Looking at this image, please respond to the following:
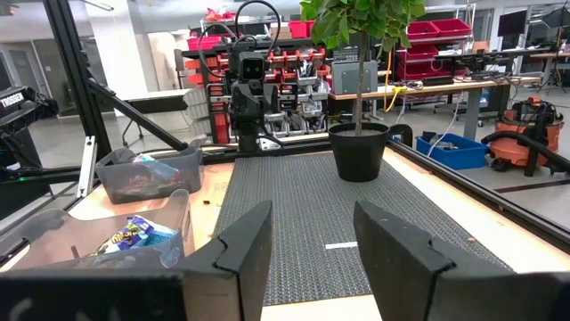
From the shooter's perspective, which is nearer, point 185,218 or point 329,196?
point 185,218

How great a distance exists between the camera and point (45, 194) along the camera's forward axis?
10.022ft

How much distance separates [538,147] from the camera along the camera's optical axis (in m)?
2.638

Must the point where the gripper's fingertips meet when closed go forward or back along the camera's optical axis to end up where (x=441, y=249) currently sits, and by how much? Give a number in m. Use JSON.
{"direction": "back", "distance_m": 0.041}

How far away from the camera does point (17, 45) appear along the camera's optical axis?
3.840 m

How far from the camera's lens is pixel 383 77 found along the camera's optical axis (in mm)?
3182

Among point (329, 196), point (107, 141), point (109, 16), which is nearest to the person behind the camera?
point (329, 196)

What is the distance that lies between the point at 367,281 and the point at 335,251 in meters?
0.064

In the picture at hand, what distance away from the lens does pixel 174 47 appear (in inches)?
174.01

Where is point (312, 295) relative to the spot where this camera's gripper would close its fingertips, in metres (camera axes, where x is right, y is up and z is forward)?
(0.017, -0.129, 0.208)

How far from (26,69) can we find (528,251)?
5.469 metres

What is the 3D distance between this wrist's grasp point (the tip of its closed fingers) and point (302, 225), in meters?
0.355

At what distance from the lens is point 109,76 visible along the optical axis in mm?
4330

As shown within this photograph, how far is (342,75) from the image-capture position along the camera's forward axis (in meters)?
2.426

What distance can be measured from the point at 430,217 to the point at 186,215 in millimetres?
357

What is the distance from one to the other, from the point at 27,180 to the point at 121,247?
0.664 metres

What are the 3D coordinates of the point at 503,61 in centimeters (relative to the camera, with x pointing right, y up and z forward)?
(259.7, 120.7, 344.1)

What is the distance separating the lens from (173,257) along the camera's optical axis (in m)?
0.324

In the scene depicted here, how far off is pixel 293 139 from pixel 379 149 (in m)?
0.344

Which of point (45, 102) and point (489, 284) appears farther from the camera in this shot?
point (45, 102)

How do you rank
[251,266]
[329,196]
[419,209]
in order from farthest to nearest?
[329,196] → [419,209] → [251,266]

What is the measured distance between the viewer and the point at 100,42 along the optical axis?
4.188 m

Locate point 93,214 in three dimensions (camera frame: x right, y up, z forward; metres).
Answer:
(-0.374, -0.101, 0.551)

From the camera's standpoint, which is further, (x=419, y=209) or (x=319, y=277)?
(x=419, y=209)

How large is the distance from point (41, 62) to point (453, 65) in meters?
5.423

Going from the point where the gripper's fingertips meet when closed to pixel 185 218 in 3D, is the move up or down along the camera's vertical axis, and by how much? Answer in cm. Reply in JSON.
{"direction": "down", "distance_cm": 5.3}

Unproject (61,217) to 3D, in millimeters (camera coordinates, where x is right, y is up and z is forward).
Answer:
(-318, -78, 402)
